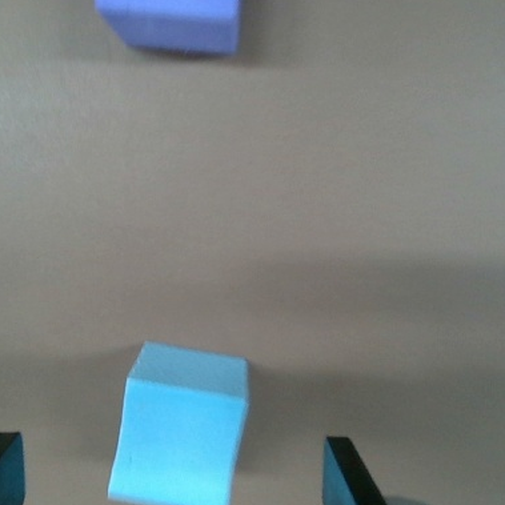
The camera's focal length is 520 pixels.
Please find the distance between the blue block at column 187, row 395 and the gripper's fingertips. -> Approximately 8.1 centimeters.
